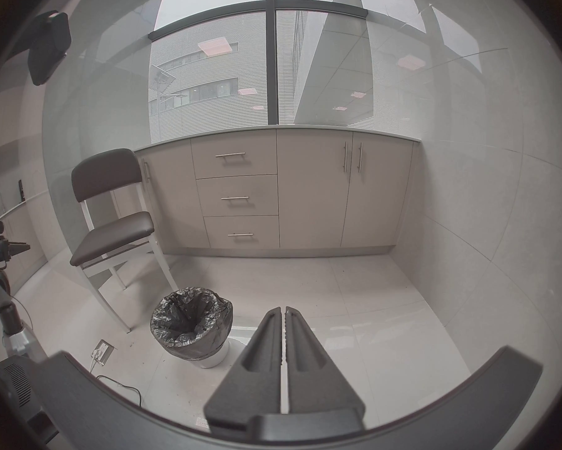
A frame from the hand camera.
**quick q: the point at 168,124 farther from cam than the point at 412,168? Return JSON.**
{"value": true}

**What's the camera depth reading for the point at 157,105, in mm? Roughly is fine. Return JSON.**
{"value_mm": 1049}

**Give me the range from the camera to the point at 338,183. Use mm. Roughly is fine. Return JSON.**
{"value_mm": 793}

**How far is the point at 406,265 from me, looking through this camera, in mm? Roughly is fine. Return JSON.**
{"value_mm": 841}

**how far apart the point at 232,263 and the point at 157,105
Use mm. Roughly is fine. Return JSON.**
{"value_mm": 1606}

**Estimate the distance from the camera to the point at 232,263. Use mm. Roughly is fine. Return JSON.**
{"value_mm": 1031}

